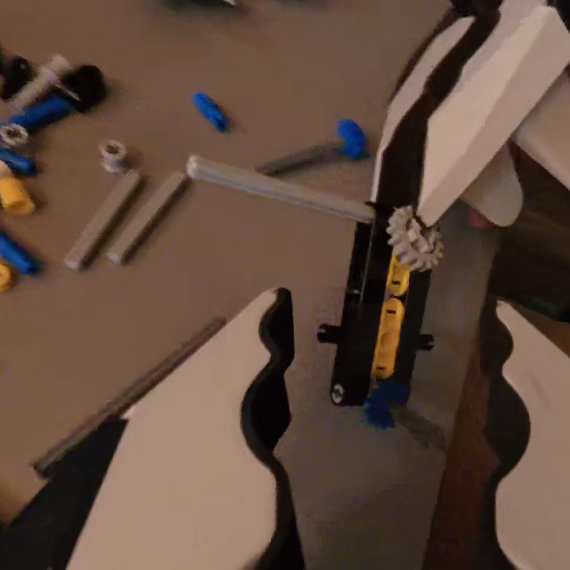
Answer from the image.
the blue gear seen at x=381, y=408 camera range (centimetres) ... 15
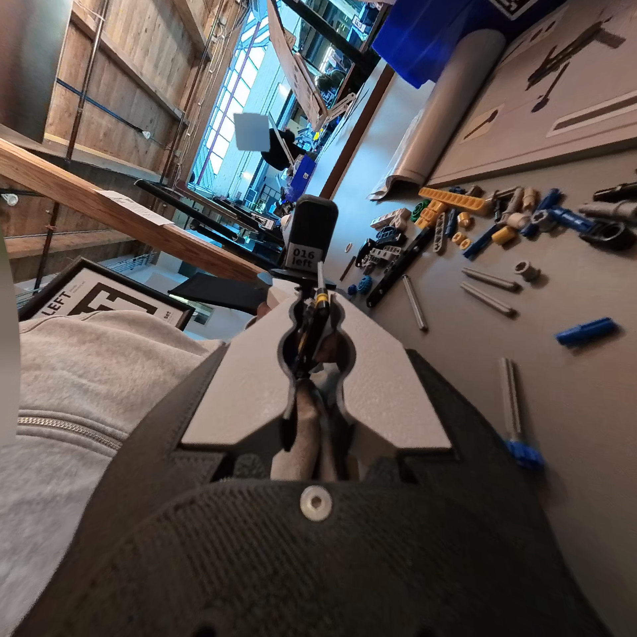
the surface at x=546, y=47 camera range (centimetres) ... 18
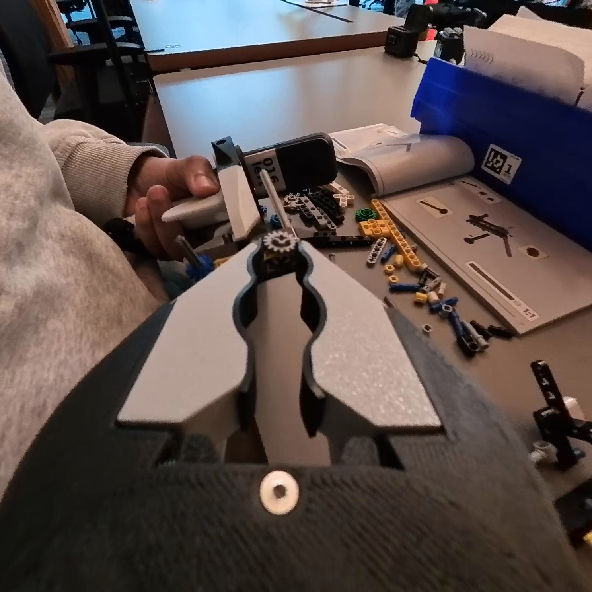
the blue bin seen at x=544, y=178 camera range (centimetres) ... 31
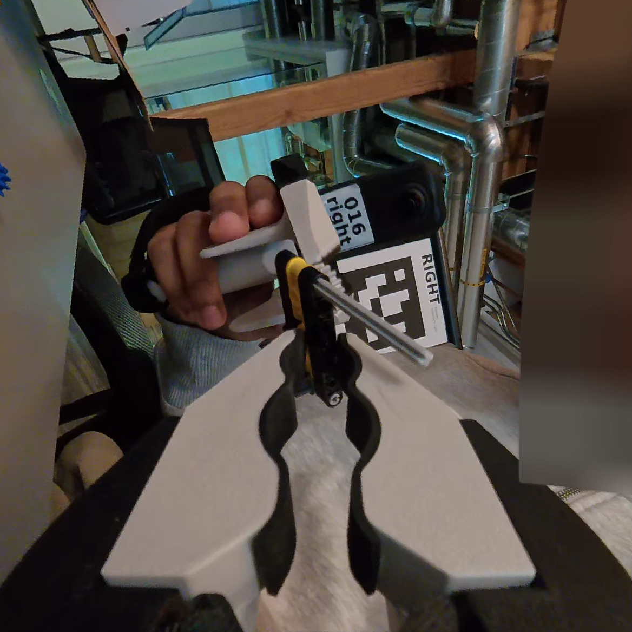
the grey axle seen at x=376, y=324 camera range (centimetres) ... 12
